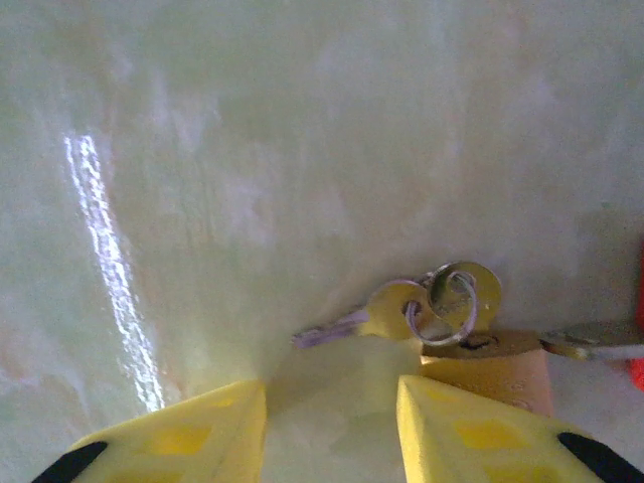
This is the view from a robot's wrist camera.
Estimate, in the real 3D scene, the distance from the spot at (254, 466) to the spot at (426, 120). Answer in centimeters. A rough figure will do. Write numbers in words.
eight centimetres
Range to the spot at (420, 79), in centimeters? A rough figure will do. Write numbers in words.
eight centimetres
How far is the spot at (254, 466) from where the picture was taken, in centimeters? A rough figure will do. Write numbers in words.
eight centimetres
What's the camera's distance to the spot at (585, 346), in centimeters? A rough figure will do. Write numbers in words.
eight centimetres
